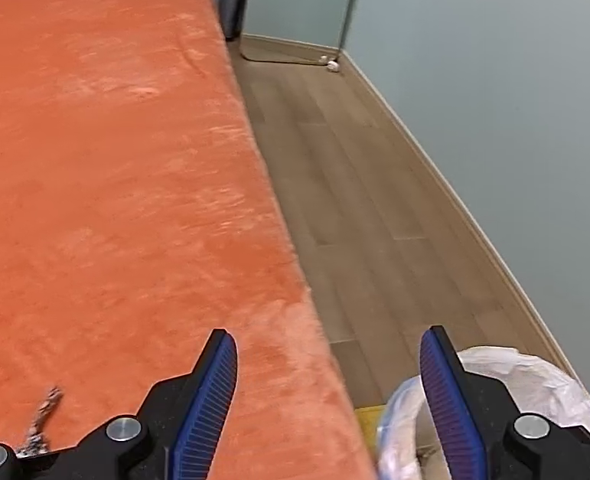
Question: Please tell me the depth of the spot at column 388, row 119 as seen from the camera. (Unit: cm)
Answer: Around 175.7 centimetres.

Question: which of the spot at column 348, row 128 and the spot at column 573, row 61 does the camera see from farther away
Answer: The spot at column 348, row 128.

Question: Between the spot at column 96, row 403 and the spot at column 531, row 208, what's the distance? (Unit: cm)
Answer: Around 113.6 centimetres.

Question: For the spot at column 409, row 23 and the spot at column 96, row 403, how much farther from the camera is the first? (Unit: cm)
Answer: Around 121.2 centimetres.

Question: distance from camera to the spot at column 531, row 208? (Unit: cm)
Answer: Around 114.0 centimetres.

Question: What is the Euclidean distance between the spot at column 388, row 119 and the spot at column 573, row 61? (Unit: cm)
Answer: Around 87.2 centimetres.

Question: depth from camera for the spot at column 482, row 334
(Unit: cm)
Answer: Around 114.6 centimetres.

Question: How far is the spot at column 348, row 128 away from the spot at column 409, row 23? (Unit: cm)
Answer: Around 46.6 centimetres.

